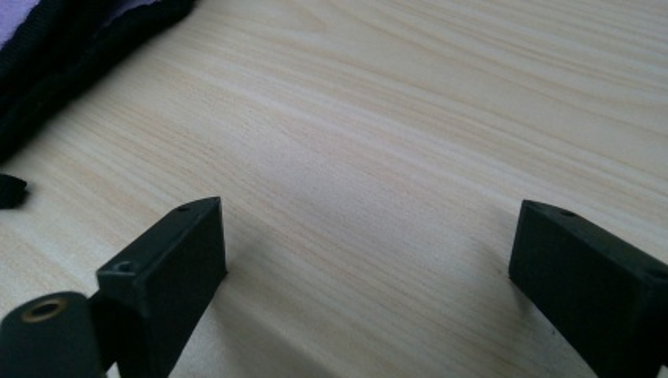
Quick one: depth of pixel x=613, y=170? about 119 mm
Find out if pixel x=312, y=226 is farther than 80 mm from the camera yes
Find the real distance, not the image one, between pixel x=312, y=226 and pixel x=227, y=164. about 38 mm
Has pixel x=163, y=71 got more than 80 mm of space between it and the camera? yes
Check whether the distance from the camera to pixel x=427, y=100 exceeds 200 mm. no
